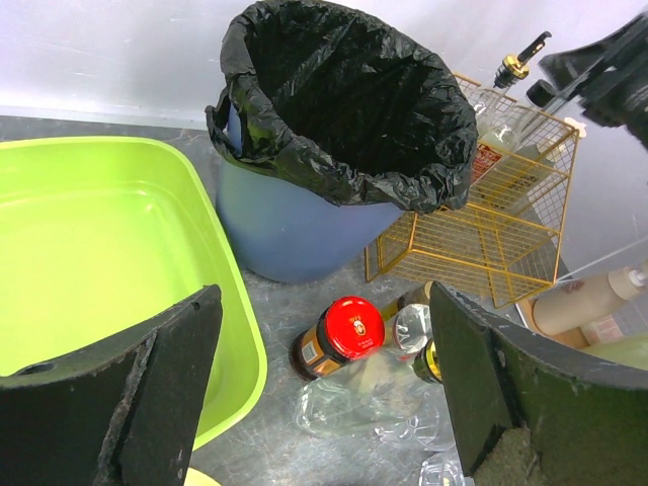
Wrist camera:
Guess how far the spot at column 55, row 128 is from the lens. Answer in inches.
Estimated at 21.0 inches.
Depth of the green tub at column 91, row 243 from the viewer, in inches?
That's 18.5 inches.
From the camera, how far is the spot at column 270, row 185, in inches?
I'd estimate 14.3 inches.
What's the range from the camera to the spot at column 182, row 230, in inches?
The spot at column 182, row 230 sits about 20.3 inches away.
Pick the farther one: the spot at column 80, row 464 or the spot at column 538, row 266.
Probably the spot at column 538, row 266.
